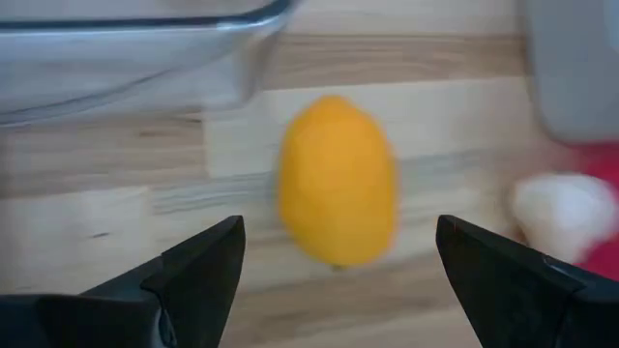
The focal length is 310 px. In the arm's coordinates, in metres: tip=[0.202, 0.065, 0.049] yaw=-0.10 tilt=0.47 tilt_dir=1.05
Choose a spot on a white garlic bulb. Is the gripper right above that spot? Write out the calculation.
White garlic bulb: pixel (560, 213)
Spot straight below the gripper: (330, 228)
Error right in the image ≈ 0.121 m
Error up in the image ≈ 0.004 m
Image right, in the arm's axes = (cos(yaw), sin(yaw)) = (cos(-0.10), sin(-0.10)) = (0.995, -0.100)
Image up, in the arm's axes = (-sin(yaw), cos(yaw)) = (0.100, 0.995)
Move = error right × image right + error up × image up = 0.121 × (0.995, -0.100) + 0.004 × (0.100, 0.995) = (0.121, -0.008) m
New position = tip + move = (0.202, 0.065) + (0.121, -0.008) = (0.323, 0.057) m
Distance to move = √(0.121² + (-0.008)²) = 0.121 m
Lined up (within 0.02 m)? 0.121 ≥ 0.02, so no
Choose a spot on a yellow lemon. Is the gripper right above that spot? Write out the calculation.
Yellow lemon: pixel (337, 179)
Spot straight below the gripper: (330, 228)
Error right in the image ≈ 0.002 m
Error up in the image ≈ 0.019 m
Image right, in the arm's axes = (cos(yaw), sin(yaw)) = (cos(-0.10), sin(-0.10)) = (0.995, -0.100)
Image up, in the arm's axes = (-sin(yaw), cos(yaw)) = (0.100, 0.995)
Move = error right × image right + error up × image up = 0.002 × (0.995, -0.100) + 0.019 × (0.100, 0.995) = (0.004, 0.019) m
New position = tip + move = (0.202, 0.065) + (0.004, 0.019) = (0.206, 0.084) m
Distance to move = √(0.004² + 0.019²) = 0.019 m
Lined up (within 0.02 m)? 0.019 < 0.02, so yes
